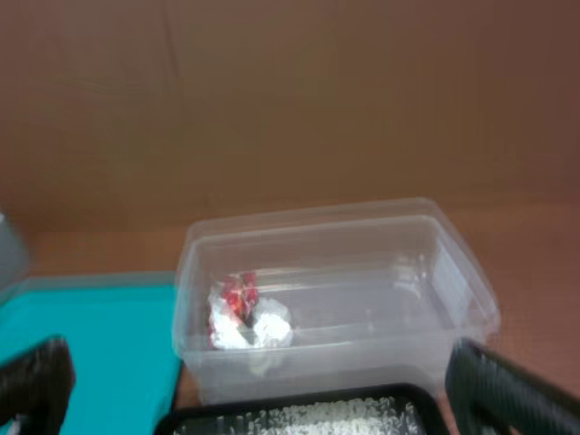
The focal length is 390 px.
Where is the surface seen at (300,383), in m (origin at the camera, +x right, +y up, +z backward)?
(0.010, -0.177, -0.420)

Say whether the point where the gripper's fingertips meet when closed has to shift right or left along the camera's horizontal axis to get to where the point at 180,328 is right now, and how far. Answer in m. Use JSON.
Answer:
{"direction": "left", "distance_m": 0.100}

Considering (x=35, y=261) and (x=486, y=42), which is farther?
(x=35, y=261)

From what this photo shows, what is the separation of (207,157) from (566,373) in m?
0.555

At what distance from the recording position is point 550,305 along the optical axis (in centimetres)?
49.6

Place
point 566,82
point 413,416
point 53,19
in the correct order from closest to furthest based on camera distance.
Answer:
point 413,416, point 53,19, point 566,82

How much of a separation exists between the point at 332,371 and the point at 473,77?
466 mm

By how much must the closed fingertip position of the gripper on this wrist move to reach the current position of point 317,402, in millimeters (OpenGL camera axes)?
(36, -158, -315)

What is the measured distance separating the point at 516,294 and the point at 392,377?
214mm

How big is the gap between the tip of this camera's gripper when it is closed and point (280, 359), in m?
0.325

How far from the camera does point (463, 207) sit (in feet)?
2.189

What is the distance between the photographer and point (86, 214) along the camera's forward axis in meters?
0.734

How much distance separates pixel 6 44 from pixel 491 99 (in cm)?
72.9

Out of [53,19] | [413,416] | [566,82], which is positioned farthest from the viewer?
[566,82]

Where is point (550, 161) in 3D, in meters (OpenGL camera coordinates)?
(0.432, 0.094, -0.685)

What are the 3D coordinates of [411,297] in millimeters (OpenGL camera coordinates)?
(153, -102, -512)

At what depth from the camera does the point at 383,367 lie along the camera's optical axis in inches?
15.97

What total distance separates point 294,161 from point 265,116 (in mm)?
95

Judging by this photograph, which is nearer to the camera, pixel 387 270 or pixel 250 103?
pixel 387 270

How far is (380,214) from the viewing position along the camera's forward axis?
519mm

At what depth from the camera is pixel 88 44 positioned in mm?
545

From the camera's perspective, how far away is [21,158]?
0.657 m

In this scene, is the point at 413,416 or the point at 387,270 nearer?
the point at 413,416

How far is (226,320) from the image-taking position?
44.9cm

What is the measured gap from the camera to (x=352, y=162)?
2.228 feet

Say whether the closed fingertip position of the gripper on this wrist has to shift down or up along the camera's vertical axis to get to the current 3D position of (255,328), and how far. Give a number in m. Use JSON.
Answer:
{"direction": "down", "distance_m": 0.092}

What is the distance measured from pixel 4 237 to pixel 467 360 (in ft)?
2.342
